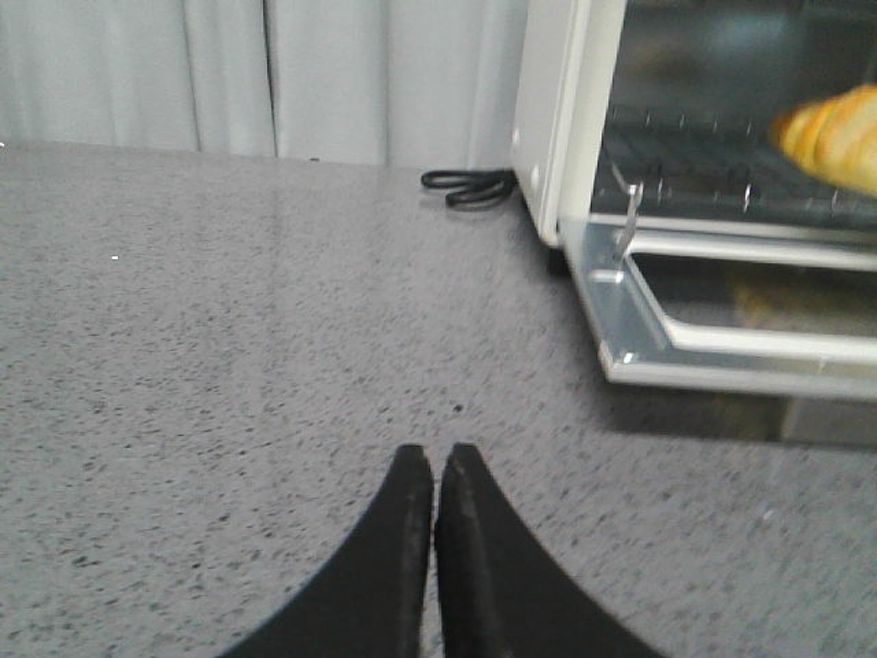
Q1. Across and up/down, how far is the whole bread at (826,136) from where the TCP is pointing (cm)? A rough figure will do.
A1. 21 cm to the right; 3 cm up.

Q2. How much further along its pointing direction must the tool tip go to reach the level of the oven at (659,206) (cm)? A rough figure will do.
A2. 33 cm.

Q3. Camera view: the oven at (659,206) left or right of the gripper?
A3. Right.

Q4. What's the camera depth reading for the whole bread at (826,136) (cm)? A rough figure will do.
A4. 37 cm.

